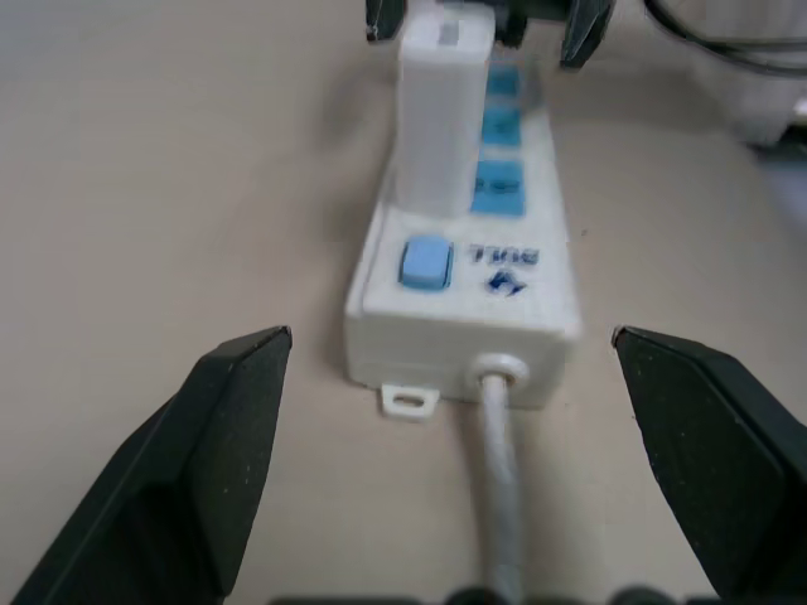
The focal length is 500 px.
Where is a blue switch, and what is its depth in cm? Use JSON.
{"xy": [426, 259], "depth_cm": 12.6}
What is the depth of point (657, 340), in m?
0.087
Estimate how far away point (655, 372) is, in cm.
8.6
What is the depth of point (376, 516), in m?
0.115
